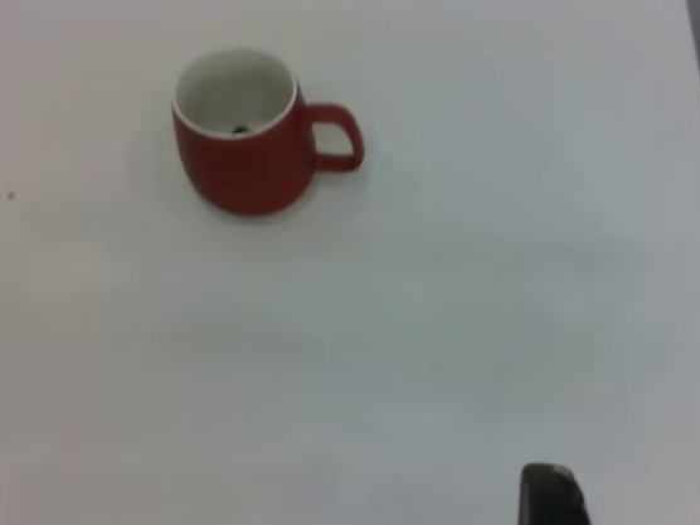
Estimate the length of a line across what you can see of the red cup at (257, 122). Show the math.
Real size ≈ 11.0 cm
Edge pixels: (219, 51), (298, 196)
Apparent size = √((298 - 219)² + (196 - 51)²) = 165 px
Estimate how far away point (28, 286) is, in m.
0.516
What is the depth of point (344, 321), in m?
0.511
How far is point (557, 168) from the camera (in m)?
0.578
